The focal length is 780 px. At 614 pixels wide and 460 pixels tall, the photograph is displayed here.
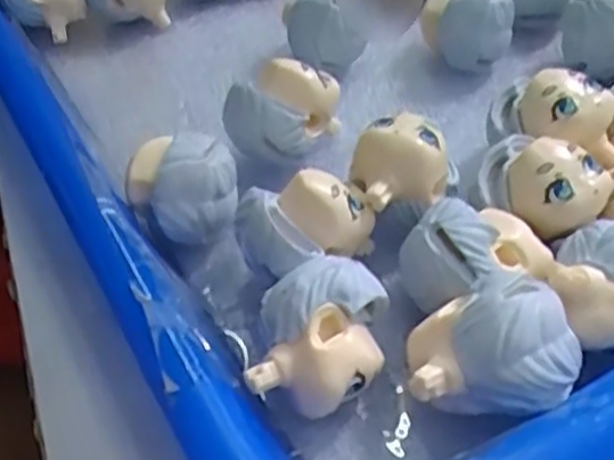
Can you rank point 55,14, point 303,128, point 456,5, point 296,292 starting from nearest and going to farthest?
point 296,292, point 303,128, point 456,5, point 55,14

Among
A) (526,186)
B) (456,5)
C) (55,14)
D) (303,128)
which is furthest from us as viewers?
(55,14)

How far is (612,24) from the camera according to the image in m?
0.20

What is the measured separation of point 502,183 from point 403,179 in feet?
0.07

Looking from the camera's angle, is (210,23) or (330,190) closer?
(330,190)

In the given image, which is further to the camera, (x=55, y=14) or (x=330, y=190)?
(x=55, y=14)

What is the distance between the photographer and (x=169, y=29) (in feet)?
0.80

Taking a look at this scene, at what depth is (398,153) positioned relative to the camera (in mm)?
158

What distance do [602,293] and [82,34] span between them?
17.6 cm

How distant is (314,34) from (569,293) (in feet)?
0.33

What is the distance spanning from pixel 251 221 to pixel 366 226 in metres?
0.02

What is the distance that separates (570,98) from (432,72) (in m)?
0.05

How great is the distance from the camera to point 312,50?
209 millimetres

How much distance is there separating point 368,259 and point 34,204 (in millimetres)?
88

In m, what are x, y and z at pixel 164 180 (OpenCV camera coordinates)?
(-0.030, -0.010, 0.163)

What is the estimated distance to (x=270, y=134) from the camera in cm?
17.8

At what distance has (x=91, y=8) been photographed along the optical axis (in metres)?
0.24

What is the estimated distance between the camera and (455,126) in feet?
0.67

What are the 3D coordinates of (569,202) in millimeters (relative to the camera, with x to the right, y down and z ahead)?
(51, -5, 154)

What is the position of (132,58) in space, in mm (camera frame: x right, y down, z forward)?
(-54, -53, 242)

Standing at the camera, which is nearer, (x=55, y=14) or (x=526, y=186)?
(x=526, y=186)

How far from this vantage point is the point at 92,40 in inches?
9.55

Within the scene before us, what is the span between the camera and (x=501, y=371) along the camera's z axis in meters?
0.13
